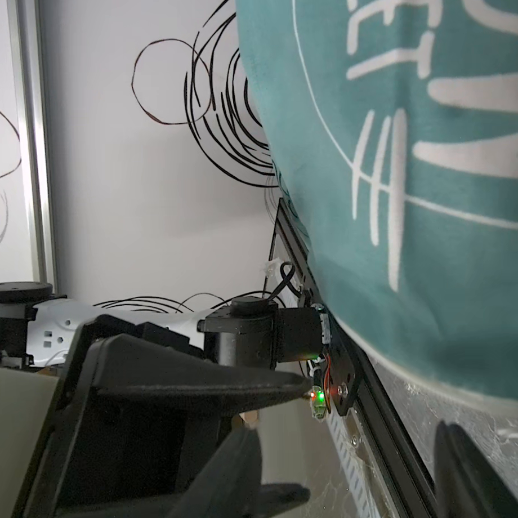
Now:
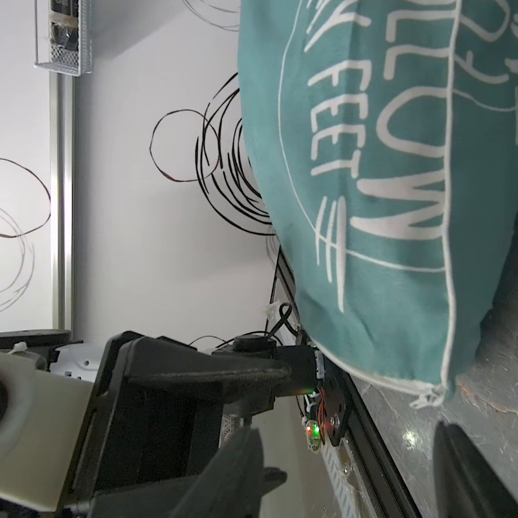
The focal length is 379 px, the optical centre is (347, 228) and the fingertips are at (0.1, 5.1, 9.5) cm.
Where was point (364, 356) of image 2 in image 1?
[428, 357]
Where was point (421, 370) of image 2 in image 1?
out of view
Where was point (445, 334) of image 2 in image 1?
out of view
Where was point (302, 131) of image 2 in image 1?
[331, 12]
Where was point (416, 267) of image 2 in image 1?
out of view
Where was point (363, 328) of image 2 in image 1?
[430, 317]
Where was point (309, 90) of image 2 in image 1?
out of view
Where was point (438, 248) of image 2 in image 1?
out of view
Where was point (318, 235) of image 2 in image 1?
[358, 173]
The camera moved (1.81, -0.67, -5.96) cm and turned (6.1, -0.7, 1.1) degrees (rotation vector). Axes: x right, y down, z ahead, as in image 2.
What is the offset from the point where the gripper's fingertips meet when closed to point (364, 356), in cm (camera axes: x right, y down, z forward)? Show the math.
Match in image 1: (428, 357)
Lens distortion: small
Corrected for the turn = (428, 357) rotated by (-6.1, 0.7, -1.1) degrees = (439, 403)
Disparity in x = 439 - 364 = 75 px
Pixels from centre = 439 - 347 = 92 px
Depth = (focal length * move right - pixels from centre * move ahead) / disparity = (379 * 1.81 - 92 * (-5.96)) / 75 = (685.99 - (-548.32)) / 75 = 1234.31 / 75 = 16.5 cm
Right of the camera ~ 0.7 cm
Down from the camera ~ 5.1 cm
Offset = (right, down, depth) - fingertips = (0.7, 5.1, 16.5) - (0.1, 5.1, 9.5) = (0.6, 0.0, 7.0) cm
Between the fingers? no
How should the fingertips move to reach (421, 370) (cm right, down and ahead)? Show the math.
Match in image 1: out of view, so can't triangulate
Depth by eye ~ 14.9 cm
Right of the camera ~ 2.9 cm
Down from the camera ~ 5.2 cm
Offset = (right, down, depth) - fingertips = (2.9, 5.2, 14.9) - (0.1, 5.1, 9.5) = (2.8, 0.1, 5.4) cm
Between the fingers? no
